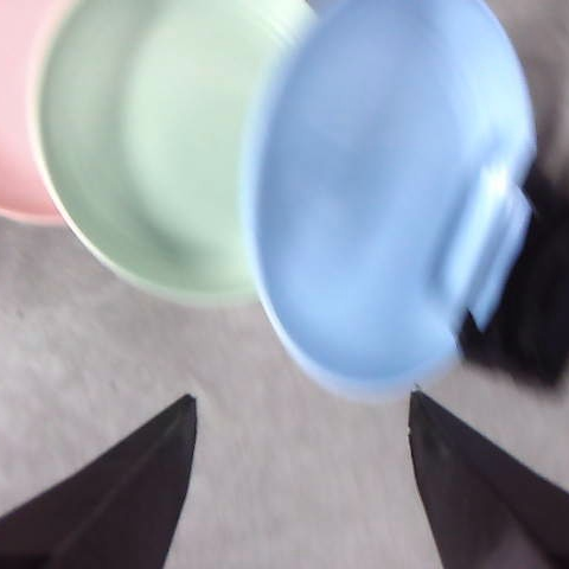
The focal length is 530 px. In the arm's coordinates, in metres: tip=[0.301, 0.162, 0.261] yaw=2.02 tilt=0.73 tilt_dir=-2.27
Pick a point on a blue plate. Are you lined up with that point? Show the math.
Blue plate: at (391, 148)
Spot straight below the gripper: (427, 429)
Error right in the picture ~ 0.002 m
Error up in the picture ~ 0.139 m
Picture right, in the arm's axes = (cos(yaw), sin(yaw)) = (cos(2.02), sin(2.02)) = (-0.434, 0.901)
Picture up, in the arm's axes = (-sin(yaw), cos(yaw)) = (-0.901, -0.434)
Move = error right * picture right + error up * picture up = 0.002 * (-0.434, 0.901) + 0.139 * (-0.901, -0.434) = (-0.126, -0.059) m
Target = tip + move = (0.301, 0.162) + (-0.126, -0.059) = (0.175, 0.103) m
Distance to move = sqrt((-0.126)**2 + (-0.059)**2) = 0.139 m
Lined up (within 0.02 m)? 0.139 >= 0.02, so no
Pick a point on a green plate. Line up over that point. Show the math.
Green plate: at (149, 82)
Spot straight below the gripper: (427, 429)
Error right in the picture ~ -0.135 m
Error up in the picture ~ 0.196 m
Picture right, in the arm's axes = (cos(yaw), sin(yaw)) = (cos(2.02), sin(2.02)) = (-0.434, 0.901)
Picture up, in the arm's axes = (-sin(yaw), cos(yaw)) = (-0.901, -0.434)
Move = error right * picture right + error up * picture up = -0.135 * (-0.434, 0.901) + 0.196 * (-0.901, -0.434) = (-0.118, -0.207) m
Target = tip + move = (0.301, 0.162) + (-0.118, -0.207) = (0.183, -0.045) m
Distance to move = sqrt((-0.118)**2 + (-0.207)**2) = 0.238 m
Lined up before the move (within 0.02 m)? 0.238 >= 0.02, so no
